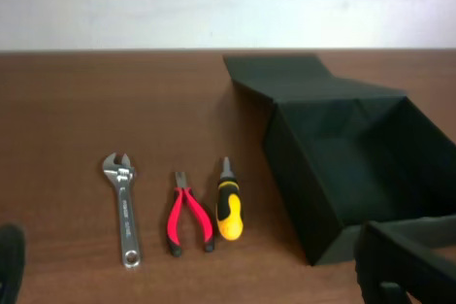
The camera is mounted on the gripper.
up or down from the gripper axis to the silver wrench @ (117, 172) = down
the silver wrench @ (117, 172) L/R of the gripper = left
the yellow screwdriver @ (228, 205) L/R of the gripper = right
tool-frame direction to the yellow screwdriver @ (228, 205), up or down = down
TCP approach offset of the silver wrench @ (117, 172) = 25 cm
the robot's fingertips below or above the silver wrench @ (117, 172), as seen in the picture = below
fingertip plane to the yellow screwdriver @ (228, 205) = 20 cm
